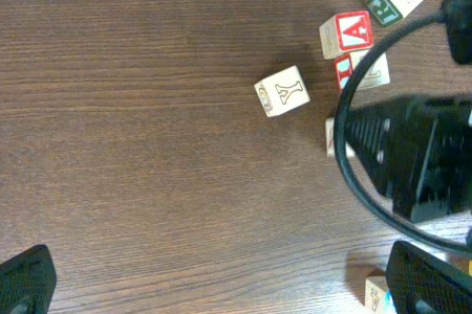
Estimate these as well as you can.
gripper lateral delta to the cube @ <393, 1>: right by 14.0 cm
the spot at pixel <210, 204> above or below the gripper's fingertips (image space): above
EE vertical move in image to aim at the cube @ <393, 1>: up
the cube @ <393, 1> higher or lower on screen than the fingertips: higher
